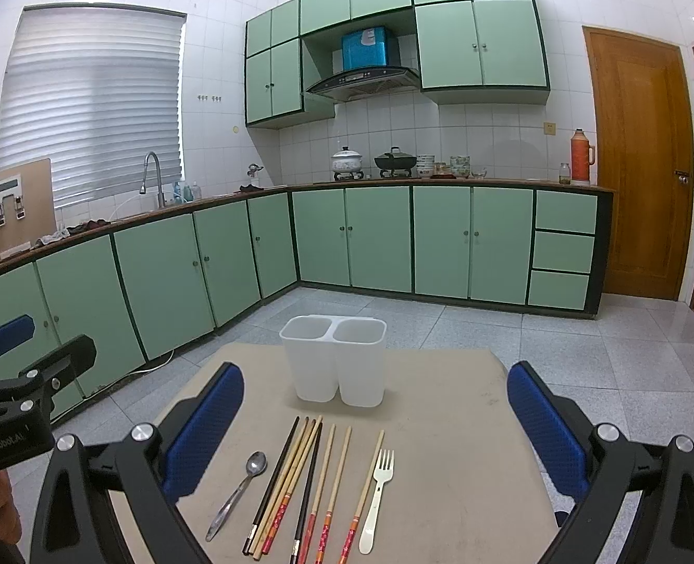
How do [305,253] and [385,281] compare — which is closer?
[385,281]

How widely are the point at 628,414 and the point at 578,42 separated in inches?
91.68

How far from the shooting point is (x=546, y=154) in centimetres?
175.9

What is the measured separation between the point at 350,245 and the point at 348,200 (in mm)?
303

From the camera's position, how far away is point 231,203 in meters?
1.82

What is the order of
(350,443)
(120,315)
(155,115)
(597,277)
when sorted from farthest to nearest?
(155,115)
(597,277)
(120,315)
(350,443)

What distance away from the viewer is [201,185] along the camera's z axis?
7.095 feet

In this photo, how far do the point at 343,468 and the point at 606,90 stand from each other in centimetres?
254.1

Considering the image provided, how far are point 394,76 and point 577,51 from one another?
1371 millimetres

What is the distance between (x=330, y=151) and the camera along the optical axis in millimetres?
2596

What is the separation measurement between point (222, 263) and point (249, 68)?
1765 millimetres

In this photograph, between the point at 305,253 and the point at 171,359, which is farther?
the point at 305,253

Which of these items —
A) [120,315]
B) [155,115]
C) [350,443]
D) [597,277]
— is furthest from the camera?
[155,115]

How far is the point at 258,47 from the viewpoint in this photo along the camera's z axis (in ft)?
6.88

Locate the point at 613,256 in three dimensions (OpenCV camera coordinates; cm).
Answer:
(191.5, -18.2, 171.7)

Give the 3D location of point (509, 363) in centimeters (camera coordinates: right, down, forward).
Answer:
(73.8, 37.8, 130.2)

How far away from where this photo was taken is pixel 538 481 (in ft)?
0.91

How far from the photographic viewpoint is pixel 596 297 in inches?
56.29

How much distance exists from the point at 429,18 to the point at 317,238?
1726 millimetres

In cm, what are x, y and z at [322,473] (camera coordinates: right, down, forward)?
(-3.6, 23.9, 34.9)

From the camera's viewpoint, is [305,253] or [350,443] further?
[305,253]

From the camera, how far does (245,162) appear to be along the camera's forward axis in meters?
2.50

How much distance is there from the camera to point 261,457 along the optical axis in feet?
1.21
